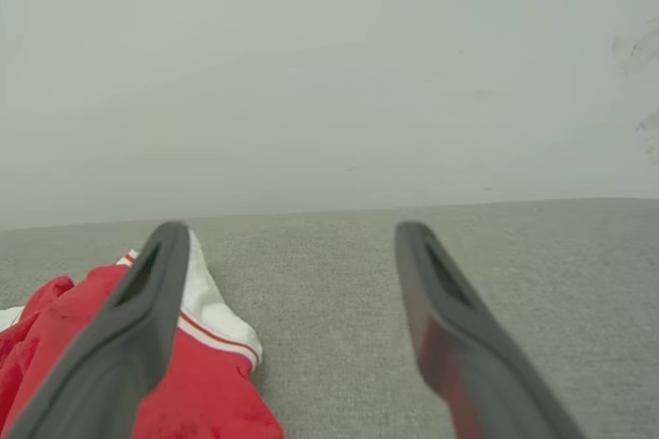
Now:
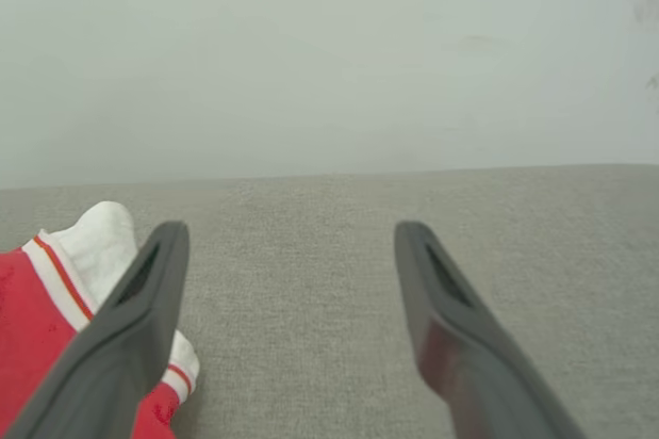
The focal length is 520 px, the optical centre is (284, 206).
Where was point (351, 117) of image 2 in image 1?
[373, 161]
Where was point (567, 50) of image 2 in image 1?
[562, 100]
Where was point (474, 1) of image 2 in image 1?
[477, 61]
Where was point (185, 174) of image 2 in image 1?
[227, 212]
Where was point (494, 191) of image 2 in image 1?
[495, 220]
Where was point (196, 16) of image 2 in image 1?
[239, 77]
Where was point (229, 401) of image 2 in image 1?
[285, 373]
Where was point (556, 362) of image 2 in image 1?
[538, 346]
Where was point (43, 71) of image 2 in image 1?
[106, 124]
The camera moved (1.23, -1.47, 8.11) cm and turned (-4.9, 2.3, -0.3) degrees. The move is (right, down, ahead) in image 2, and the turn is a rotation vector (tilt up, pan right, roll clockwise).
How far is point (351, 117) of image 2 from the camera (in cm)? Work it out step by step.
Match in image 1: (373, 161)
Lens distortion: small
With the camera's turn undone = (373, 161) rotated by (4.9, -2.3, 0.3) degrees = (353, 117)
Parallax in x = 353 - 351 = 2 px, too small to triangulate
Estimated depth ≈ 60.2 cm
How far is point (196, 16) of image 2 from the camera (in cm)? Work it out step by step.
Match in image 1: (239, 77)
Lens distortion: small
With the camera's turn undone = (239, 77) rotated by (4.9, -2.3, 0.3) degrees = (217, 28)
Parallax in x = 217 - 196 = 21 px
Pixels from centre = 217 - 284 = -67 px
Depth = (focal length × move right - pixels from centre × move ahead) / parallax = (520 × 1.23 - (-67) × 8.11) / 21 = (639.6 - (-543.37)) / 21 = 1182.97 / 21 = 56.3 cm
